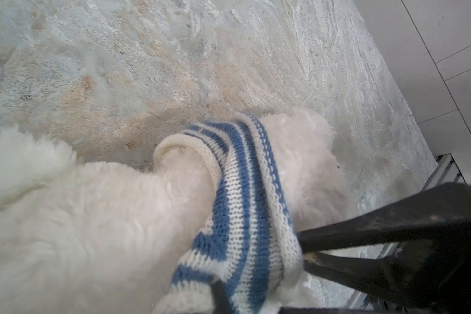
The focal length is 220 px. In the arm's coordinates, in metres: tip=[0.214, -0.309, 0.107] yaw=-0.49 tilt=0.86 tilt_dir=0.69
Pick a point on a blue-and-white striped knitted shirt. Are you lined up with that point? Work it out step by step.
Blue-and-white striped knitted shirt: pixel (246, 249)
Spot straight below the gripper: (156, 267)
Error right in the picture ≈ 0.014 m
Error up in the picture ≈ 0.016 m
Picture right, in the arm's axes = (cos(yaw), sin(yaw)) = (cos(-0.49), sin(-0.49)) = (0.882, -0.471)
Picture up, in the arm's axes = (-sin(yaw), cos(yaw)) = (0.471, 0.882)
Move = error right × picture right + error up × picture up = 0.014 × (0.882, -0.471) + 0.016 × (0.471, 0.882) = (0.020, 0.008) m
Target = tip + move = (0.214, -0.309) + (0.020, 0.008) = (0.234, -0.301) m
Distance to move = √(0.020² + 0.008²) = 0.022 m
Lined up (within 0.02 m)? 0.022 ≥ 0.02, so no
